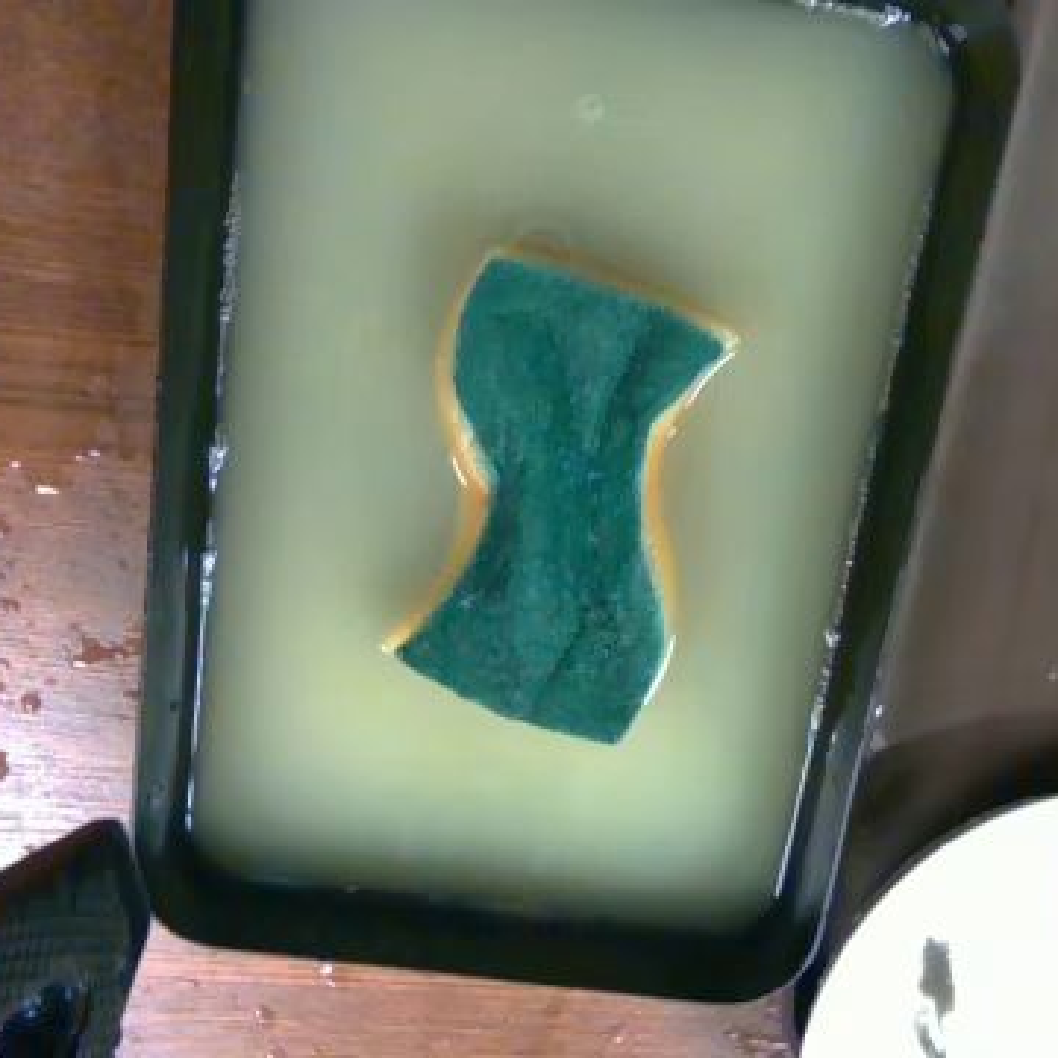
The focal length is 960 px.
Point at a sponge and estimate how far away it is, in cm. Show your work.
Pixel: (580, 362)
Edges: (511, 714), (600, 282)
Size in the image = sqrt((600 - 511)**2 + (714 - 282)**2) = 441 px
Physical size ~ 12.4 cm
Depth = focal length * physical size / size in the image = 960 * 12.4 / 441 = 27.0 cm
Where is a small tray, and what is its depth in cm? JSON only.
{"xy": [221, 909], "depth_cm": 29.8}
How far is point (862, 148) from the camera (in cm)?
26.0
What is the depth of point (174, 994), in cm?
30.7
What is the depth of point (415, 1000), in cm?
31.1
